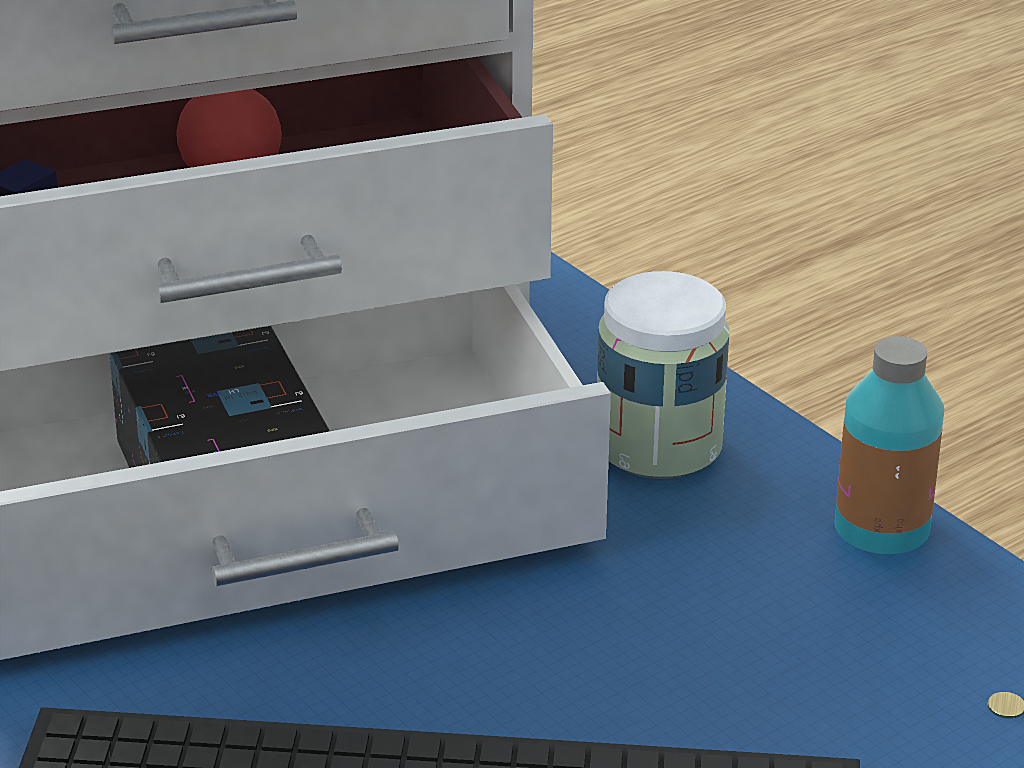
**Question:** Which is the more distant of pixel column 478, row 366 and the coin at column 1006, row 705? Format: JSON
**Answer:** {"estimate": "pixel column 478, row 366"}

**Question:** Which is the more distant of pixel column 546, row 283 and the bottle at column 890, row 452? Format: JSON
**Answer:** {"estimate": "pixel column 546, row 283"}

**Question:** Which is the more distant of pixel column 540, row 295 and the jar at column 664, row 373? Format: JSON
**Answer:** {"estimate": "pixel column 540, row 295"}

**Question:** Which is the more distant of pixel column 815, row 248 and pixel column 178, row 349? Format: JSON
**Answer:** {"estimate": "pixel column 815, row 248"}

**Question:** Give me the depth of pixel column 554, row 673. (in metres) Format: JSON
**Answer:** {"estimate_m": 1.42}

